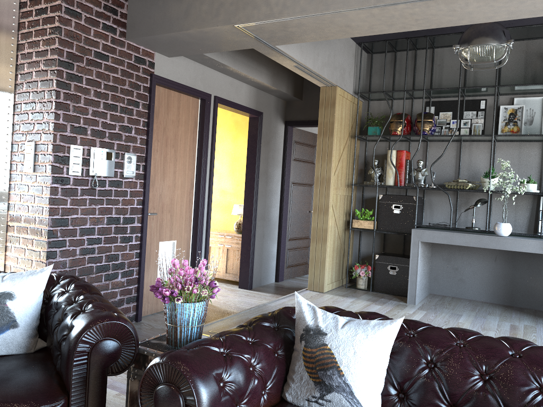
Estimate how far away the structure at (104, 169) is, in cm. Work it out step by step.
Edges: (97, 147), (95, 188)
Real size ~ 37.7 cm
Size in the image = sqrt((97 - 95)**2 + (188 - 147)**2) = 41 px
Focal length ~ 470 px
Distance from the camera = focal length * real size / size in the image = 470 * 37.7 / 41 = 432.2 cm
